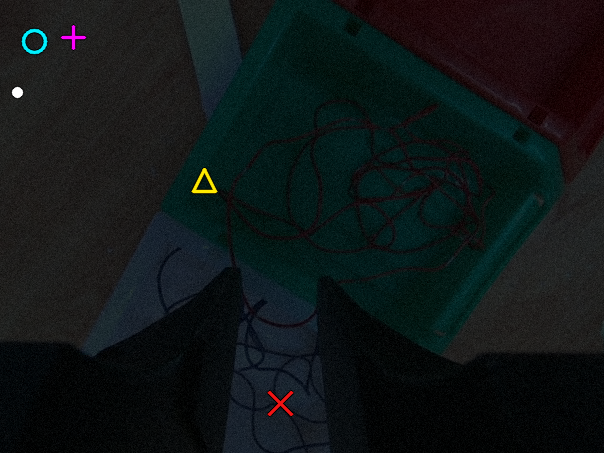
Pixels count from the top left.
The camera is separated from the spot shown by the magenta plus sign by 25.5 centimeters.
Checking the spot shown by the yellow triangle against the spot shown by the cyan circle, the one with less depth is the spot shown by the yellow triangle.
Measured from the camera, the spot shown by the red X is 28.5 centimeters away.
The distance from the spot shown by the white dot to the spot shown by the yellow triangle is 17.0 centimeters.
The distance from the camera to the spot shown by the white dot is 26.1 centimeters.
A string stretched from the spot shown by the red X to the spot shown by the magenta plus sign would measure 28.3 centimeters.
